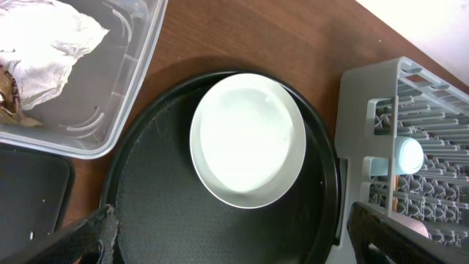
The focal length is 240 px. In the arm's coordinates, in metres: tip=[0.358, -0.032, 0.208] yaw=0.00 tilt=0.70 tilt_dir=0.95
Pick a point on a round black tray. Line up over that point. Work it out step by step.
Round black tray: at (181, 227)
Spot straight below the gripper: (154, 174)
Offset right in the picture: about 0.035 m
Offset up in the picture: about -0.068 m
Picture right, in the arm's axes = (cos(yaw), sin(yaw)) = (cos(0.00), sin(0.00)) = (1.000, 0.000)
Picture up, in the arm's axes = (-sin(yaw), cos(yaw)) = (0.000, 1.000)
Move = offset right * picture right + offset up * picture up = 0.035 * (1.000, 0.000) + (-0.068) * (0.000, 1.000) = (0.035, -0.068) m
Target = tip + move = (0.358, -0.032) + (0.035, -0.068) = (0.393, -0.100) m
Distance to move = sqrt(0.035^2 + (-0.068)^2) = 0.076 m
Lined up already (within 0.02 m)? 0.076 >= 0.02, so no
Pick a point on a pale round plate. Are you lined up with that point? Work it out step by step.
Pale round plate: at (248, 135)
Spot straight below the gripper: (154, 174)
Offset right in the picture: about 0.130 m
Offset up in the picture: about 0.054 m
Picture right, in the arm's axes = (cos(yaw), sin(yaw)) = (cos(0.00), sin(0.00)) = (1.000, 0.000)
Picture up, in the arm's axes = (-sin(yaw), cos(yaw)) = (0.000, 1.000)
Move = offset right * picture right + offset up * picture up = 0.130 * (1.000, 0.000) + 0.054 * (0.000, 1.000) = (0.130, 0.054) m
Target = tip + move = (0.358, -0.032) + (0.130, 0.054) = (0.488, 0.022) m
Distance to move = sqrt(0.130^2 + 0.054^2) = 0.141 m
Lined up (within 0.02 m)? 0.141 >= 0.02, so no
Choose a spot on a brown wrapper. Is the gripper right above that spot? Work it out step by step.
Brown wrapper: at (12, 116)
Spot straight below the gripper: (154, 174)
Offset right in the picture: about -0.125 m
Offset up in the picture: about 0.055 m
Picture right, in the arm's axes = (cos(yaw), sin(yaw)) = (cos(0.00), sin(0.00)) = (1.000, 0.000)
Picture up, in the arm's axes = (-sin(yaw), cos(yaw)) = (0.000, 1.000)
Move = offset right * picture right + offset up * picture up = -0.125 * (1.000, 0.000) + 0.055 * (0.000, 1.000) = (-0.125, 0.055) m
Target = tip + move = (0.358, -0.032) + (-0.125, 0.055) = (0.233, 0.023) m
Distance to move = sqrt((-0.125)^2 + 0.055^2) = 0.137 m
Lined up (within 0.02 m)? 0.137 >= 0.02, so no
